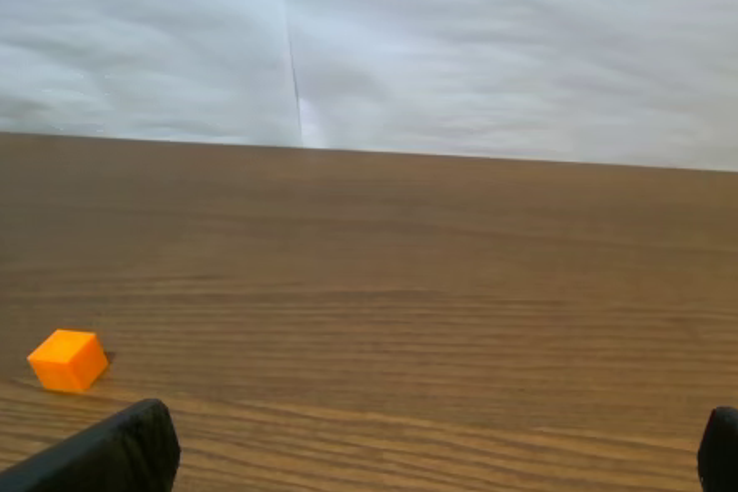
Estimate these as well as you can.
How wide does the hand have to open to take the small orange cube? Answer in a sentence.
The estimated width of the small orange cube is 0.040 m.
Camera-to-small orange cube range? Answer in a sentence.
From the lens, the small orange cube is about 0.319 m away.
